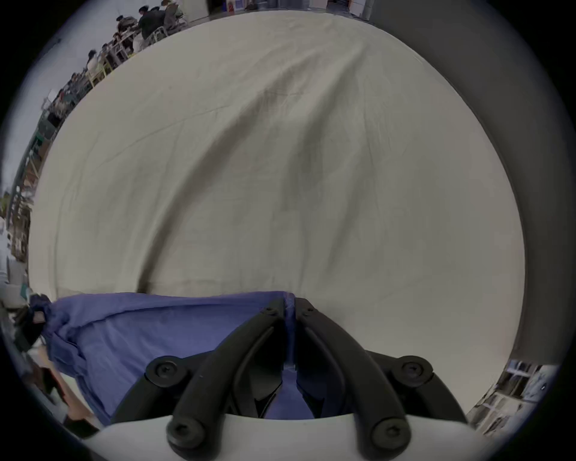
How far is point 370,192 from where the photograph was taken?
52.3 centimetres

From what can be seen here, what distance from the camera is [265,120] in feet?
1.73

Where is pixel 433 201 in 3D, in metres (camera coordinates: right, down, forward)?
(0.570, -0.116, 0.501)

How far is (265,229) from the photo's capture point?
0.55 metres

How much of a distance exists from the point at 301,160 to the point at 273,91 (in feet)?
1.04

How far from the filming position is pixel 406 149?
508 millimetres

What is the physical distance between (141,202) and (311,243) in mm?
740

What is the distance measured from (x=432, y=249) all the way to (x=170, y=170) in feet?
3.53

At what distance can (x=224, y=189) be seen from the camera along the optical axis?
556mm

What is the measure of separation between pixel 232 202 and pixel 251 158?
16.2cm

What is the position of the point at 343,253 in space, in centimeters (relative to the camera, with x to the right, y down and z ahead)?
(18.0, 7.3, 53.4)

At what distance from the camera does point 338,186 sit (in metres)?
0.53

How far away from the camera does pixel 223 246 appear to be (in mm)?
566

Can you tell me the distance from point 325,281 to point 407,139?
63.8 cm

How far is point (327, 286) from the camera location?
539 mm

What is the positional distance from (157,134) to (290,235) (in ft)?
2.48

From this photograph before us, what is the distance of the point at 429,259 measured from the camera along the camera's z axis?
1.656 ft

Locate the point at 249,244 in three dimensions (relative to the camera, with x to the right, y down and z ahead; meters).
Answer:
(-0.127, 0.046, 0.558)
